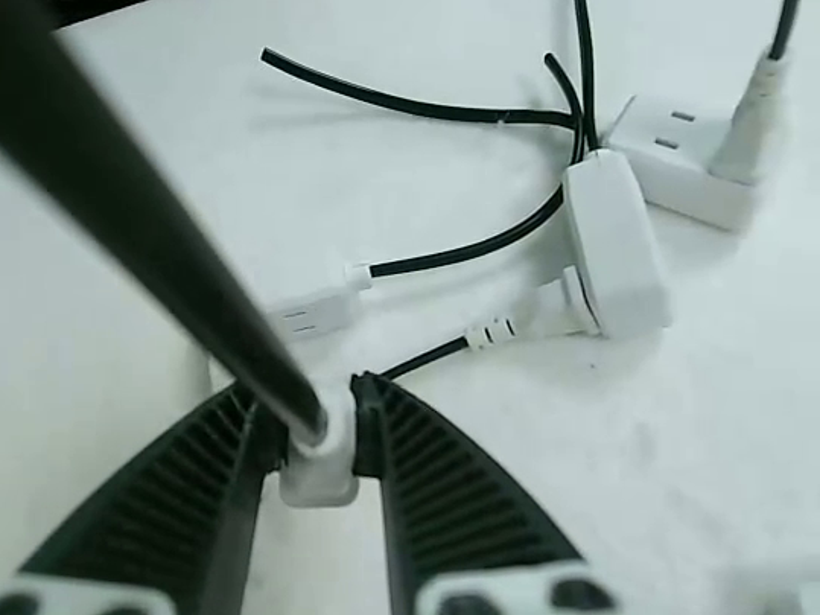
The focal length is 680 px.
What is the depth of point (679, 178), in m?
0.21
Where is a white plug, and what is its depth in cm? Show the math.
Position in the image: (702, 166)
Edges: (632, 99), (779, 152)
Span in pixels = √((779 - 632)² + (152 - 99)²) = 156 px
Actual span ≈ 4.9 cm
Depth = focal length · actual span / span in pixels = 680 · 4.9 / 156 = 21.4 cm
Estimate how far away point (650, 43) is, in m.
0.26
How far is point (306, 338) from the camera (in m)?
0.23
